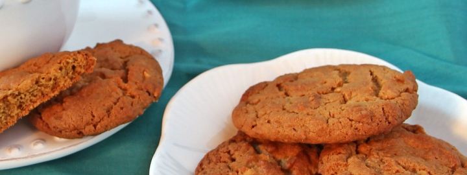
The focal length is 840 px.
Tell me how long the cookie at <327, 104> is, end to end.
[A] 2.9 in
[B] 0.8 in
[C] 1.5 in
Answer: [A] 2.9 in
